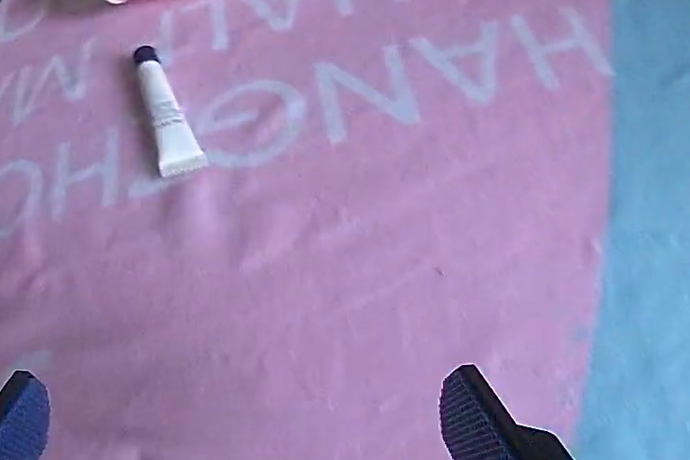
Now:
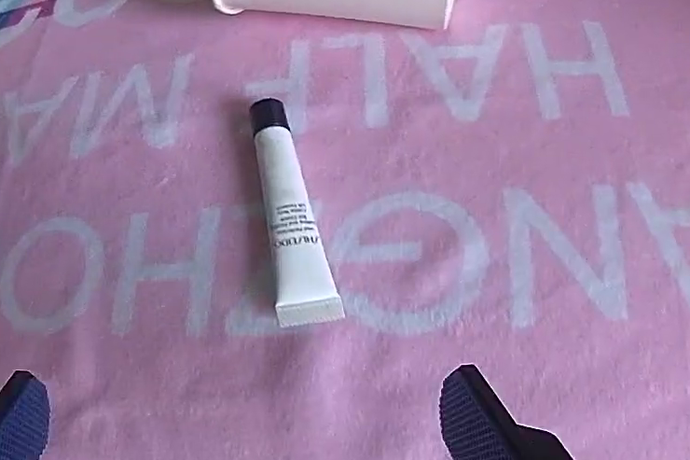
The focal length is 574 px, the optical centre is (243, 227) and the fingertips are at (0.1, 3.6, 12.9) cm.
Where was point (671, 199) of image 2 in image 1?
[448, 41]
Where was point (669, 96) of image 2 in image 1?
out of view
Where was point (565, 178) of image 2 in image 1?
[359, 47]
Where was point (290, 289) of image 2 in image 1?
[167, 154]
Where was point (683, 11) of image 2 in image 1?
out of view
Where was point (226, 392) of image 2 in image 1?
[133, 235]
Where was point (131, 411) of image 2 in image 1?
[69, 268]
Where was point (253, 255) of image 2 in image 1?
[144, 145]
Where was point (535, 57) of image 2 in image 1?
out of view
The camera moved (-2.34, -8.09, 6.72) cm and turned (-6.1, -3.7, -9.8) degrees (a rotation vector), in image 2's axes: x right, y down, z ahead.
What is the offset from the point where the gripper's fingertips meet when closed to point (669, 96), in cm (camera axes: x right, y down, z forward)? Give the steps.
In image 1: out of view, so can't triangulate
Depth ≈ 16.9 cm
Right of the camera ≈ 16.2 cm
Down from the camera ≈ -5.0 cm
From the fingertips = (right, down, depth) - fingertips = (16.2, -5.0, 16.9) - (0.1, 3.6, 12.9) = (16.1, -8.6, 4.0) cm
Between the fingers? no
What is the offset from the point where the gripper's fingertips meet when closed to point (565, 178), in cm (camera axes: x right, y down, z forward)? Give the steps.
In image 1: (359, 47)
Lens distortion: noticeable, but triangulation still works here
With the camera's turn undone = (359, 47) rotated by (6.1, 3.7, 9.8) degrees = (440, 1)
Shift in y = 1 - 178 = -177 px
Pixels from centre = 1 - 227 = -226 px
Depth = (focal length · move down - pixels from centre · move ahead) / shift = (574 · (-8.09) - (-226) · 6.72) / (-177) = (-4643.66 - (-1518.72)) / (-177) = -3124.94 / (-177) = 17.7 cm
Right of the camera ≈ 11.3 cm
Down from the camera ≈ -1.7 cm
From the fingertips = (right, down, depth) - fingertips = (11.3, -1.7, 17.7) - (0.1, 3.6, 12.9) = (11.2, -5.3, 4.8) cm
Between the fingers? no
